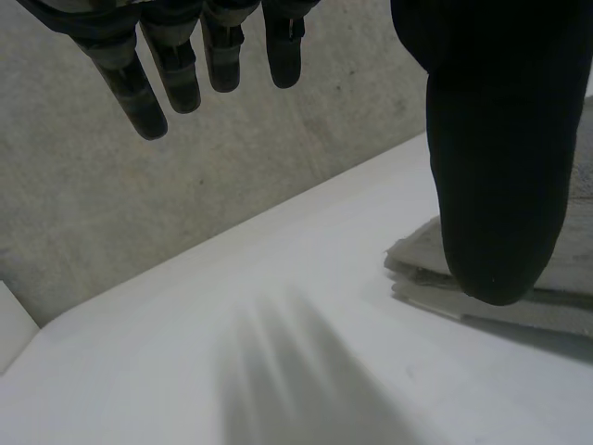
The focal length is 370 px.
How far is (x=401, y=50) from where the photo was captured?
71.1cm

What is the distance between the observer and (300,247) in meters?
0.489

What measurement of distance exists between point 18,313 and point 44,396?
266 mm

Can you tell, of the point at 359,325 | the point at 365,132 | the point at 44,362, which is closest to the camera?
the point at 359,325

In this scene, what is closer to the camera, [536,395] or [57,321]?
[536,395]

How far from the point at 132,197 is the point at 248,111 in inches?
9.98

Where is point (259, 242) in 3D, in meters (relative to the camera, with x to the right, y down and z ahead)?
(-0.058, 0.026, 0.568)

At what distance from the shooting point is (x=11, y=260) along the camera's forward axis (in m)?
0.596

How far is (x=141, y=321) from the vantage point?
47.4cm

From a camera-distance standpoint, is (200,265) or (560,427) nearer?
(560,427)

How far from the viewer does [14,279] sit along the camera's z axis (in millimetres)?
602

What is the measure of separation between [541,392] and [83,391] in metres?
0.397

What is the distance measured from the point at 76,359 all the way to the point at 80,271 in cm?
23.2

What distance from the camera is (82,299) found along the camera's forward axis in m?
0.638

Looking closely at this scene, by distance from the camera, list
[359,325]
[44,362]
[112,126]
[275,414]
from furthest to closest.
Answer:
1. [112,126]
2. [44,362]
3. [359,325]
4. [275,414]

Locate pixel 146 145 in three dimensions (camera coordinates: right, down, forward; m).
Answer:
(-0.256, -0.137, 0.616)

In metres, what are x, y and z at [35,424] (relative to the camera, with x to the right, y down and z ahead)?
(-0.249, 0.189, 0.344)

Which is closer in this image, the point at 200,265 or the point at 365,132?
the point at 200,265

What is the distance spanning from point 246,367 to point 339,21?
623 millimetres

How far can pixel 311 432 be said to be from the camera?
0.718 feet

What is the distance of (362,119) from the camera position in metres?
0.718

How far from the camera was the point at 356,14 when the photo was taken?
26.39 inches

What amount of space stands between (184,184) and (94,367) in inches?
13.30
